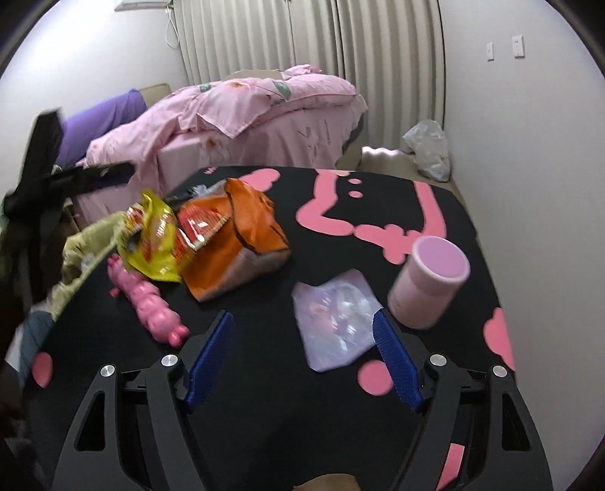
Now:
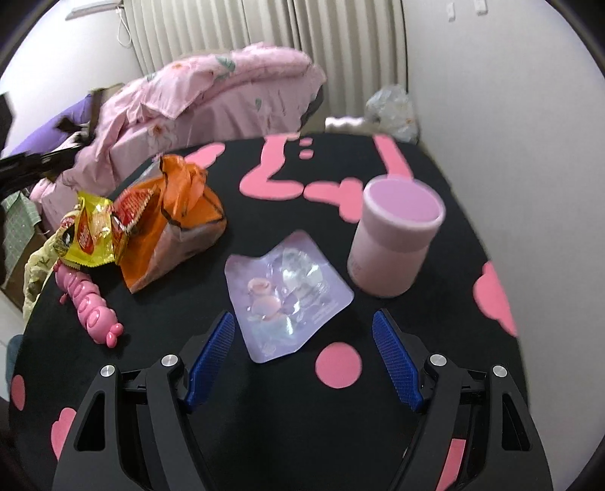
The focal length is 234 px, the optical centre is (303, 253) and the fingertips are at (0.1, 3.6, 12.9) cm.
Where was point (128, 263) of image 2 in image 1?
[193, 274]
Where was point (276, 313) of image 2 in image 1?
[331, 333]
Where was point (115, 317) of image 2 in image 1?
[179, 320]
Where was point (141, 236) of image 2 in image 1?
[208, 252]
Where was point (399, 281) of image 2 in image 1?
[428, 319]
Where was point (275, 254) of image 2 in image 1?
[332, 285]
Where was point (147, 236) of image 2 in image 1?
[217, 253]
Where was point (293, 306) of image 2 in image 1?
[345, 330]
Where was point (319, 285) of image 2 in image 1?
[367, 315]
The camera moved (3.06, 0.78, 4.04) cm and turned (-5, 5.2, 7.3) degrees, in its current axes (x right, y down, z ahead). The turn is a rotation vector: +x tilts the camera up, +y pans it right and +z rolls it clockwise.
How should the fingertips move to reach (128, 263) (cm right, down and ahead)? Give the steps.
Same point in image 1: (193, 274)
Lens distortion: too large to triangulate
Depth by eye ≈ 16.4 cm
Right of the camera ≈ -15.3 cm
Down from the camera ≈ 0.8 cm
From the fingertips = (right, down, depth) - fingertips = (-15.3, 0.8, 16.4) - (0.1, 3.6, 12.9) = (-15.4, -2.8, 3.5) cm
Is that point where the fingertips would close? no
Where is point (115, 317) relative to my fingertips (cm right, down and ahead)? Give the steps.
Same point in image 1: (179, 320)
Lens distortion: too large to triangulate
Depth by eye ≈ 13.5 cm
Right of the camera ≈ -14.8 cm
Down from the camera ≈ 5.0 cm
From the fingertips = (right, down, depth) - fingertips = (-14.8, 5.0, 13.5) - (0.1, 3.6, 12.9) = (-14.9, 1.4, 0.6) cm
Is that point where the fingertips would close? no
